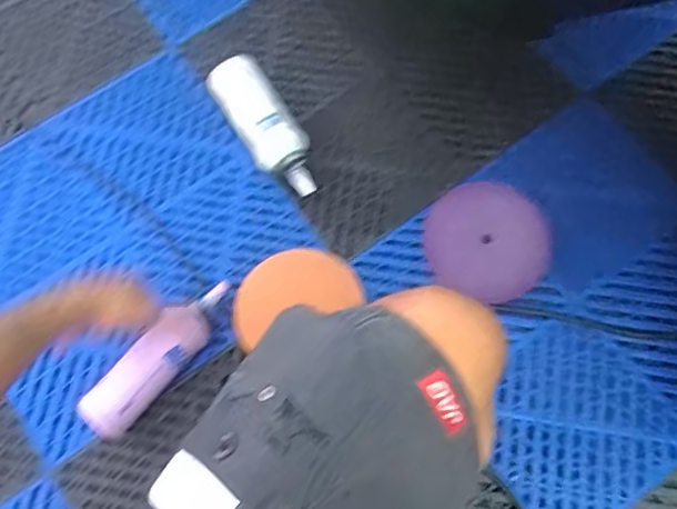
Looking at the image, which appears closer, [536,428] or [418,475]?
[418,475]

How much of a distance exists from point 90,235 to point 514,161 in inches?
22.05

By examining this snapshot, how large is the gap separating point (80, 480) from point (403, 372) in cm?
47.2

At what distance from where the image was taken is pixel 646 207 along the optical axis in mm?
755

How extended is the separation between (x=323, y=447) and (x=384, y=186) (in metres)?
0.478

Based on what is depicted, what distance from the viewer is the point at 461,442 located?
0.439m

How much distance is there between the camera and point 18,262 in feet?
2.614

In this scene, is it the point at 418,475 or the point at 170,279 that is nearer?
the point at 418,475

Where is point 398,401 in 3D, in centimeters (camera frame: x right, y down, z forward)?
(4.1, 10.0, 41.9)

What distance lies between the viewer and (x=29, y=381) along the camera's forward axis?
2.421 ft

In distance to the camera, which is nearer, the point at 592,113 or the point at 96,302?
the point at 96,302

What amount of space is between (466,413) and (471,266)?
0.337 m

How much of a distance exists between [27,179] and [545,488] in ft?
2.532

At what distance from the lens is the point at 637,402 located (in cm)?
71.6

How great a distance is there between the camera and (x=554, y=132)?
79.1cm

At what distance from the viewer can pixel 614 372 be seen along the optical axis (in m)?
0.724

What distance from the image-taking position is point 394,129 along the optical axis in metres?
0.833

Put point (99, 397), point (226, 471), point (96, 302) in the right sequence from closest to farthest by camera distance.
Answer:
1. point (226, 471)
2. point (96, 302)
3. point (99, 397)

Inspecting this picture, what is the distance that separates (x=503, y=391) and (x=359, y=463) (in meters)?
0.380

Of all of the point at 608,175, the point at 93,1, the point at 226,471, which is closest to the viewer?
the point at 226,471

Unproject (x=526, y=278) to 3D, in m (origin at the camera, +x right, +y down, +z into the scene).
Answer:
(0.224, 0.028, 0.735)

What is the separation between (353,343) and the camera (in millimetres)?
433

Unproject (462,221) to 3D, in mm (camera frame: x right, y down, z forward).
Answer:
(154, -41, 768)
